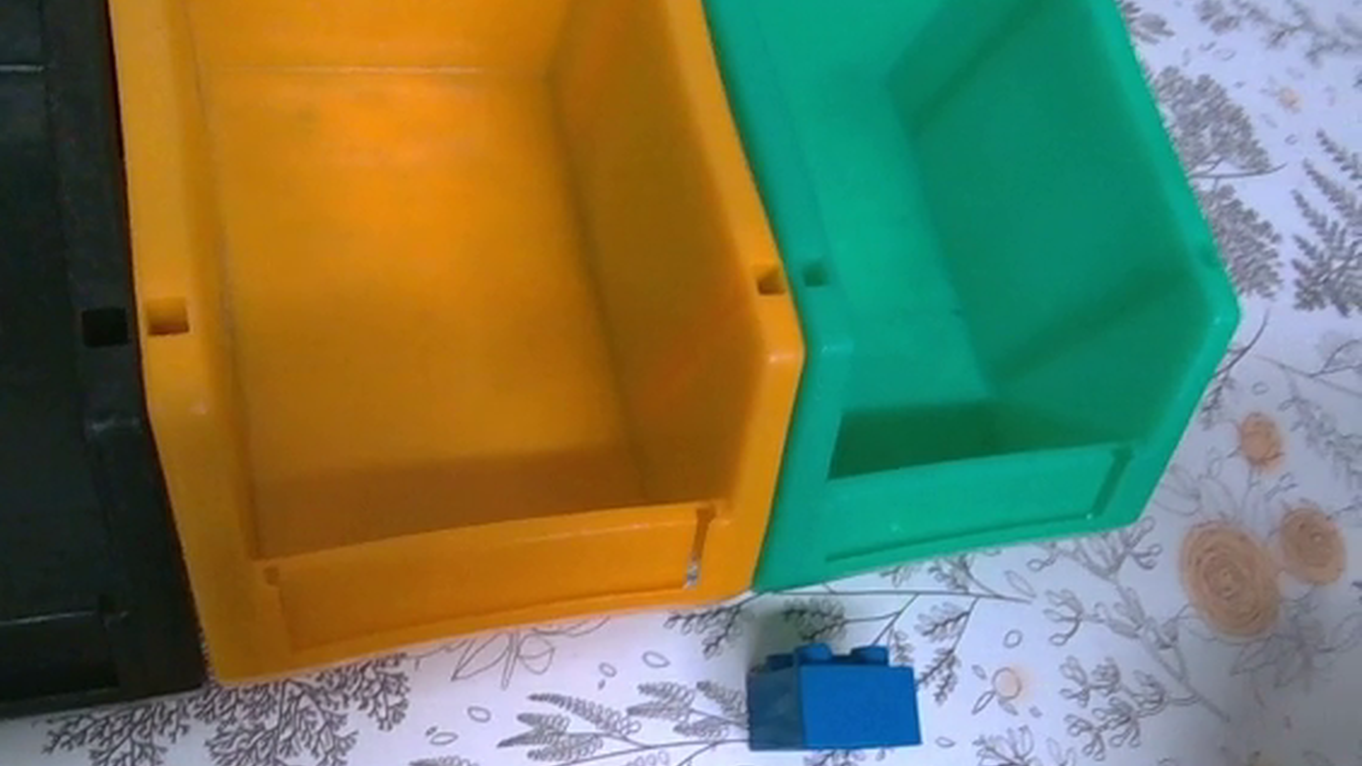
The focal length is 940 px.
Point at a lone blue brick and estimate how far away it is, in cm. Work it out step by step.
Pixel: (832, 702)
Endpoints: (745, 702), (916, 693)
Size in pixels = sqrt((916 - 745)**2 + (702 - 693)**2) = 171 px
Real size ~ 4.3 cm
Depth = focal length * real size / size in pixels = 940 * 4.3 / 171 = 23.6 cm
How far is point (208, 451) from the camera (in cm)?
15.7
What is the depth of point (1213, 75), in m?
0.371
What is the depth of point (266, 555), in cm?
22.1
